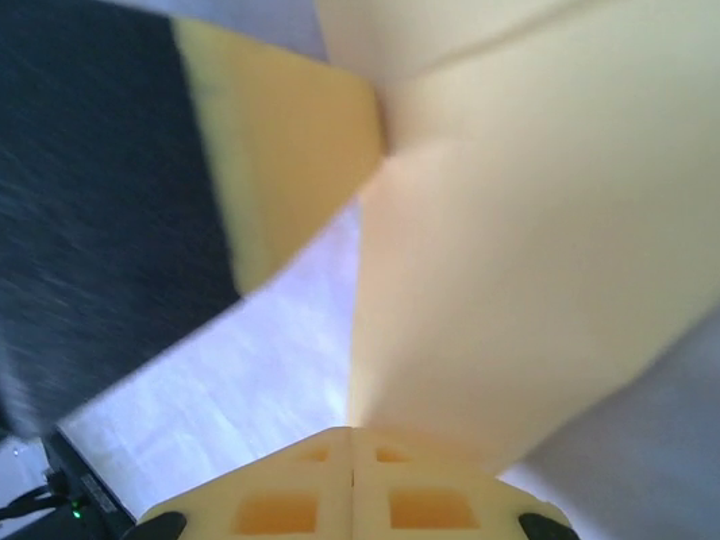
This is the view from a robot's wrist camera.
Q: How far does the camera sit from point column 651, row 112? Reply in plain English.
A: It's 66 mm away.
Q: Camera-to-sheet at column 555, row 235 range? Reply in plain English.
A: Around 79 mm.
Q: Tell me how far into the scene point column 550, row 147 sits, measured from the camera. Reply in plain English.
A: Its depth is about 76 mm.
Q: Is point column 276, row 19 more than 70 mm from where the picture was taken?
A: yes
